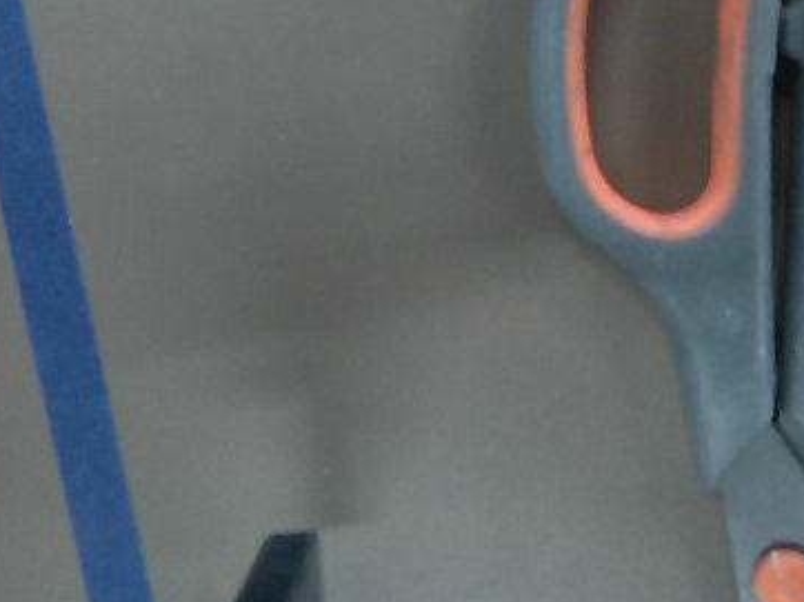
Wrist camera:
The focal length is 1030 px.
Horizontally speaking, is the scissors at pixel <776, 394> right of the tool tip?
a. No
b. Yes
b
